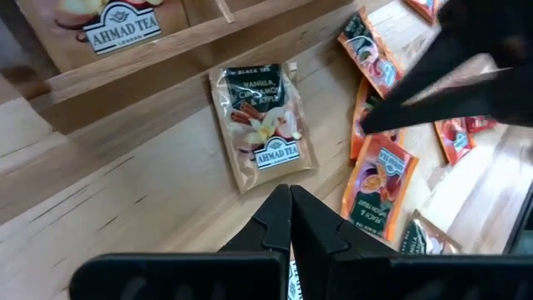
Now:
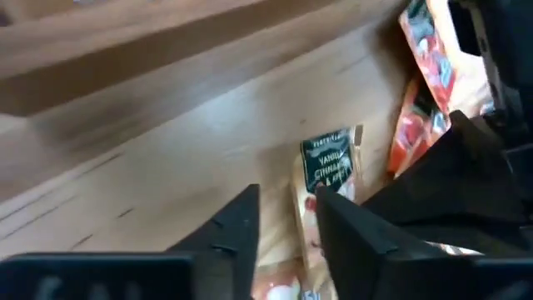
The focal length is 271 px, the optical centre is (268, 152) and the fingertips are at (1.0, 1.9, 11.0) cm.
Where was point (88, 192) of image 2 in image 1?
[112, 185]
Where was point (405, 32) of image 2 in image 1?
[347, 48]
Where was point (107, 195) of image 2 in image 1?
[125, 187]
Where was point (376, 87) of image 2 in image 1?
[331, 90]
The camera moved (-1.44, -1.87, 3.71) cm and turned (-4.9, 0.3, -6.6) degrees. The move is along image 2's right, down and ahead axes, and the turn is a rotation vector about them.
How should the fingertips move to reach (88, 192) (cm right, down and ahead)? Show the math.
Same point in image 1: (112, 185)
Lens distortion: small
Corrected for the turn = (112, 185) rotated by (4.9, -0.3, 6.6) degrees = (109, 144)
Disparity in y = 144 - 192 = -48 px
Pixels from centre = 144 - 152 = -8 px
Depth = (focal length × move down - pixels from centre × move ahead) / disparity = (271 × (-1.87) - (-8) × 3.71) / (-48) = (-506.77 - (-29.68)) / (-48) = -477.09 / (-48) = 9.9 cm
Right of the camera = (x - centre x) × depth / focal length = (88 - 268) × 9.9 / 271 = -6.6 cm
Down from the camera = (y - centre y) × depth / focal length = (192 - 152) × 9.9 / 271 = 1.5 cm
From the fingertips = (right, down, depth) - fingertips = (-6.6, 1.5, 9.9) - (1.0, 1.9, 11.0) = (-7.6, -0.4, -1.1) cm
Is that point where the fingertips would close? no
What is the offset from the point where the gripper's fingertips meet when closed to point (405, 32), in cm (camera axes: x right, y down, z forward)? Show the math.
Same point in image 1: (347, 48)
Lens distortion: small
Corrected for the turn = (347, 48) rotated by (4.9, -0.3, 6.6) degrees = (361, 31)
Disparity in x = 361 - 405 = -44 px
Pixels from centre = 361 - 268 = 93 px
Depth = (focal length × move right - pixels from centre × move ahead) / disparity = (271 × (-1.44) - 93 × 3.71) / (-44) = (-390.24 - 345.03) / (-44) = -735.27 / (-44) = 16.7 cm
Right of the camera = (x - centre x) × depth / focal length = (405 - 268) × 16.7 / 271 = 8.4 cm
Down from the camera = (y - centre y) × depth / focal length = (32 - 152) × 16.7 / 271 = -7.4 cm
From the fingertips = (right, down, depth) - fingertips = (8.4, -7.4, 16.7) - (1.0, 1.9, 11.0) = (7.4, -9.3, 5.7) cm
Is that point where the fingertips would close? no
